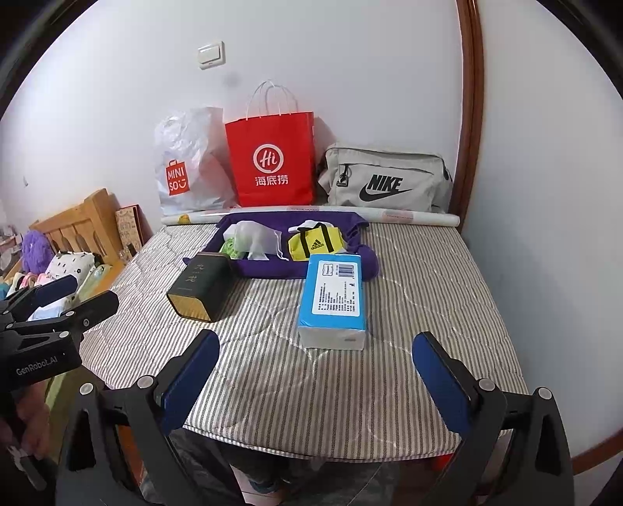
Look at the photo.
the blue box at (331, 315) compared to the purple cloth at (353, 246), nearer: the blue box
